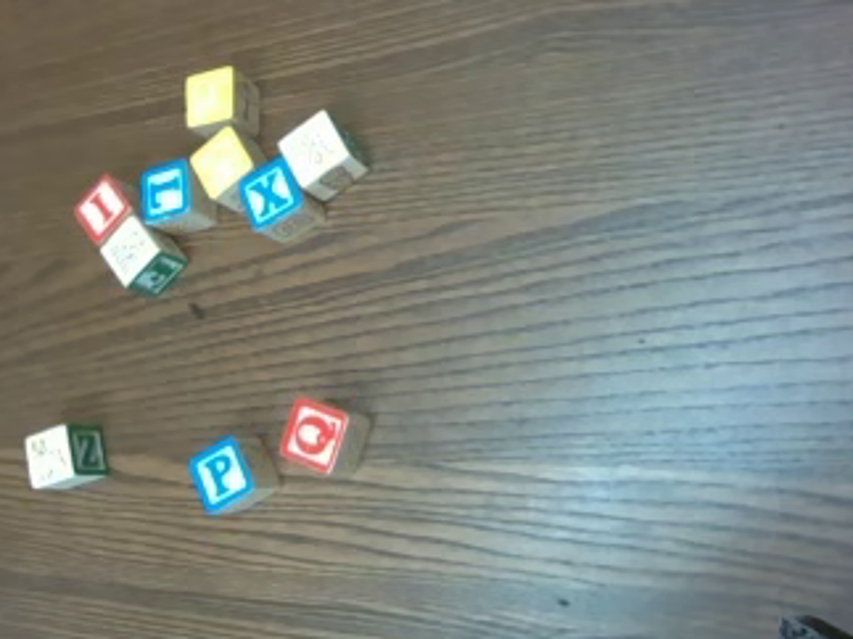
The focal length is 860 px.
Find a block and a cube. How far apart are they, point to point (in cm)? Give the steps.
Block: at (236, 479), depth ≈ 42.4 cm
Cube: at (67, 447), depth ≈ 47.2 cm
Gap in the image plane ≈ 10.0 cm
Depth gap = 47.2 − 42.4 = 4.8 cm
Total distance = √(gap in the image plane² + depth gap²) = √(10.0² + 4.8²) = 11.1 cm
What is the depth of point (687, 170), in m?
0.385
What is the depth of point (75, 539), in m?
0.498
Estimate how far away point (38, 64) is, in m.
0.560
